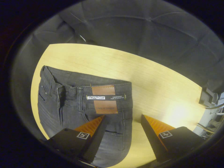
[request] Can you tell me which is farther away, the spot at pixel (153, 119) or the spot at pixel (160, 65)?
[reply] the spot at pixel (160, 65)
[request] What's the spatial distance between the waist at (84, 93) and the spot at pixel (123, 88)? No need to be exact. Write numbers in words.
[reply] eight centimetres
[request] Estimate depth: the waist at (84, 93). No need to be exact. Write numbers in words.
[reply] fourteen centimetres
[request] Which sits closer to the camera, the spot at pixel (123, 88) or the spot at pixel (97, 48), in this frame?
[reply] the spot at pixel (123, 88)
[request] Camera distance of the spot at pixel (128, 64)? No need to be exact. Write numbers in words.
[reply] fourteen centimetres
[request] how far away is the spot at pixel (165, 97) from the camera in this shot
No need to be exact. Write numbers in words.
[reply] thirteen centimetres
